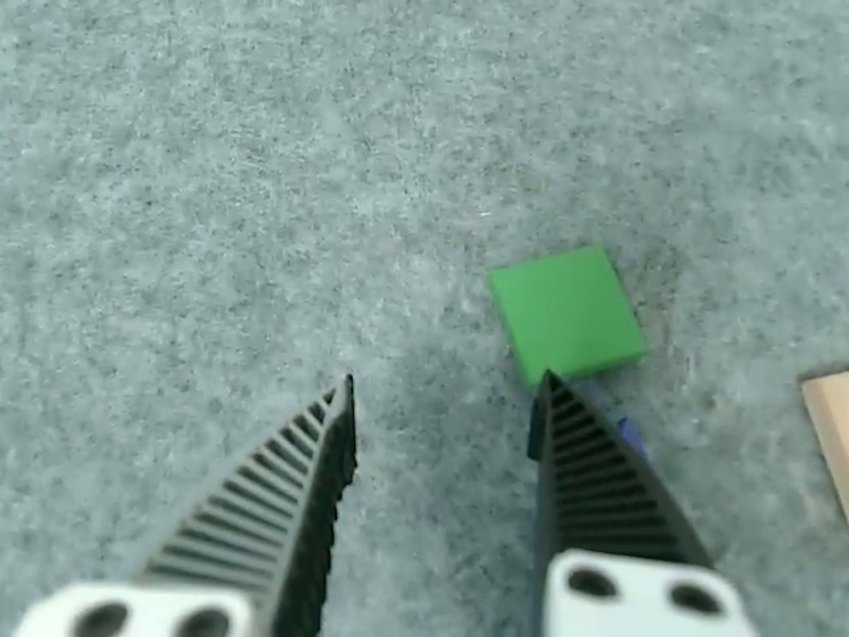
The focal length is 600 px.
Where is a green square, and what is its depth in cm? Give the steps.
Pixel: (567, 315)
Edge pixels: (548, 256), (587, 373)
Apparent size = sqrt((587 - 548)^2 + (373 - 256)^2) = 123 px
Real size ≈ 3.5 cm
Distance from the camera = focal length * real size / apparent size = 600 * 3.5 / 123 = 17.1 cm
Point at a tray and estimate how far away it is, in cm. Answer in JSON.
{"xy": [829, 425], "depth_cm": 16.2}
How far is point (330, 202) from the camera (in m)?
0.189
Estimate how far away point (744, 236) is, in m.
0.185
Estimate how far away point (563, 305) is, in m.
0.166
